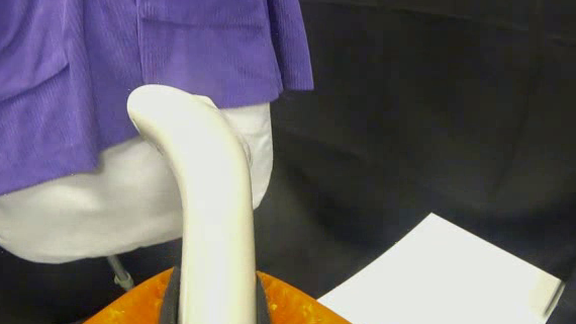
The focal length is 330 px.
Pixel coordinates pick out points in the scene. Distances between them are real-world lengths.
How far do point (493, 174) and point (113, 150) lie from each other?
2.136 feet

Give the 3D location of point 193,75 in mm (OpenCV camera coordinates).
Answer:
(-81, -86, 271)

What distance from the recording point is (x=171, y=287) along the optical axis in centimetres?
11.7

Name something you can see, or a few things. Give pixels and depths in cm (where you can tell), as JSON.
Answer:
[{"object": "garment steamer", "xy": [210, 231], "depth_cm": 12.1}, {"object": "white undershirt", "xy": [104, 211], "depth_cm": 29.1}, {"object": "thin stand pole", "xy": [119, 273]}, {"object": "white sheet", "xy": [448, 292]}]

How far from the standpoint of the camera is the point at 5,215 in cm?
22.9

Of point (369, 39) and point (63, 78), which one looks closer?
point (63, 78)

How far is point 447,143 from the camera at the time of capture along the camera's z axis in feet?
2.05

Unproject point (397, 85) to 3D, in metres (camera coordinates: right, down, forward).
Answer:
(0.238, -0.176, 0.660)

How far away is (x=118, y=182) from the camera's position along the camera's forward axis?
0.28 metres

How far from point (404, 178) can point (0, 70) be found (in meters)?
0.76

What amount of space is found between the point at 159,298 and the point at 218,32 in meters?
0.26

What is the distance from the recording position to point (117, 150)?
271 mm

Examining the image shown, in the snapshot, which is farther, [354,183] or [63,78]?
[354,183]

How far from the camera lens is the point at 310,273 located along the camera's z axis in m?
0.81

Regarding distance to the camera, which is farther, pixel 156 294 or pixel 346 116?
pixel 346 116

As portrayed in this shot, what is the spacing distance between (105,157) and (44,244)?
0.450 ft

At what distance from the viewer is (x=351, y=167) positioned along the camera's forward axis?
0.85 metres

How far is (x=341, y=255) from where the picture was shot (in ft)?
2.83
